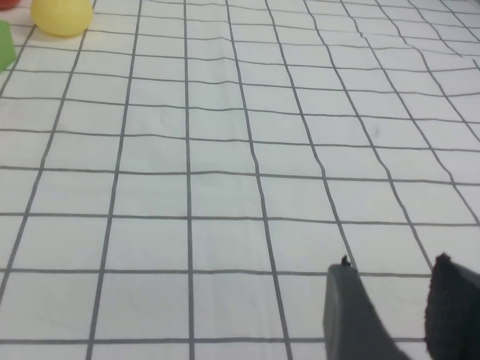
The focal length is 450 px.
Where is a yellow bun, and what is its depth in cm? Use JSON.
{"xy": [61, 16], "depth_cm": 42.1}
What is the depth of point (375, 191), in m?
0.328
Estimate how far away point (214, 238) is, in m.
0.283
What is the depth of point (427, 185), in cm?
33.9
